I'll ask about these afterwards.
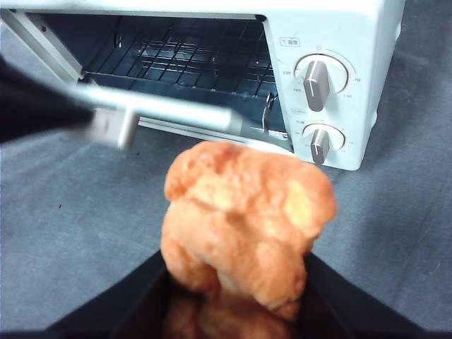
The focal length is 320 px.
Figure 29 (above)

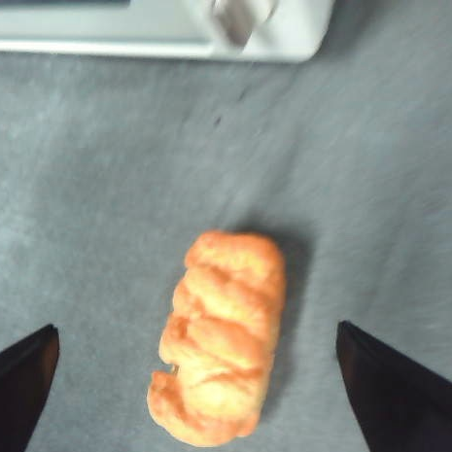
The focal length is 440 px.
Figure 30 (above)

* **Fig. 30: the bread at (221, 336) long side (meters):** 0.10
